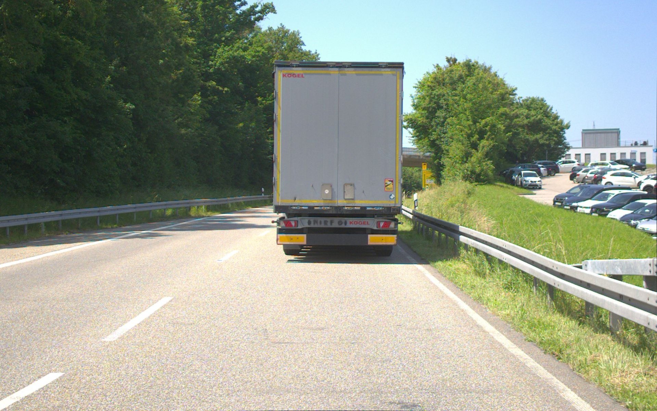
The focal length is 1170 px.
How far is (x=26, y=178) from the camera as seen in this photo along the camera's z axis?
1847 inches

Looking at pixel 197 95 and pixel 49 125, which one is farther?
pixel 197 95

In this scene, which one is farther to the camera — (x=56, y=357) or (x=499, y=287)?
(x=499, y=287)

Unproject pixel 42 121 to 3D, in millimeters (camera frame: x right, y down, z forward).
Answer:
(-11477, -3209, 47507)

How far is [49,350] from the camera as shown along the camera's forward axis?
426 inches

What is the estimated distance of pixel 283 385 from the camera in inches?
355

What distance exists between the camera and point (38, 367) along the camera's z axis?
32.0ft

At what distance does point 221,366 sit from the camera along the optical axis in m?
9.92

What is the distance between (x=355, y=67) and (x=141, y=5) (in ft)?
138

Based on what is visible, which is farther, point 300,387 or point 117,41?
point 117,41

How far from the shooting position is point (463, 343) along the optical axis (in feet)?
38.2

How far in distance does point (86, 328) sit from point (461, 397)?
519 centimetres

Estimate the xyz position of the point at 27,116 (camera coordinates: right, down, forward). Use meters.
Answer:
(-12.13, -3.39, 47.56)

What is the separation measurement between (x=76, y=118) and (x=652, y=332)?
42.8 meters

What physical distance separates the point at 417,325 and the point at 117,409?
561 centimetres

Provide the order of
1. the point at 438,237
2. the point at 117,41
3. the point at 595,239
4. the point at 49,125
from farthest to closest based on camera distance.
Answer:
the point at 117,41
the point at 49,125
the point at 595,239
the point at 438,237

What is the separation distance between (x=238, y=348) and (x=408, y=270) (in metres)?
11.1

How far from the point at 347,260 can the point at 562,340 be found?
42.3 feet

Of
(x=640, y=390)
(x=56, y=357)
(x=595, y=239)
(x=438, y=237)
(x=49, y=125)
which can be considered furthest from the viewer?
(x=49, y=125)

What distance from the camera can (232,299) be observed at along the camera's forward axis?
1581cm

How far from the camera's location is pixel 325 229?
23547 mm

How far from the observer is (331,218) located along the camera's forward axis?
25963mm

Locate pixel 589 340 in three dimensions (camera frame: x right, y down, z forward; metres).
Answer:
(2.51, 1.33, 11.21)
